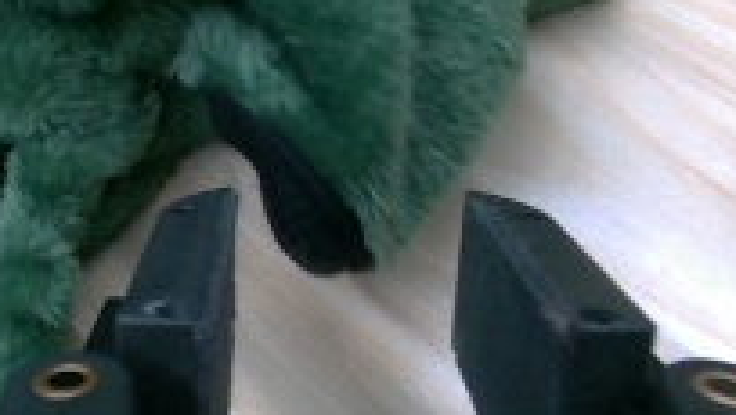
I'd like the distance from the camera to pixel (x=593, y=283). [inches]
About 3.1 in.
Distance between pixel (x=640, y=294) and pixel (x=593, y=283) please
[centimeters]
7.3 cm
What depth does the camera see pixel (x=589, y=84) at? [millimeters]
I'd estimate 168 mm.
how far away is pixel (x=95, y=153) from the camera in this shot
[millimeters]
It's roughly 139 mm from the lens.
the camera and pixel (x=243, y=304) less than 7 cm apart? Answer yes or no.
No
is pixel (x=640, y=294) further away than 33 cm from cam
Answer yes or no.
No
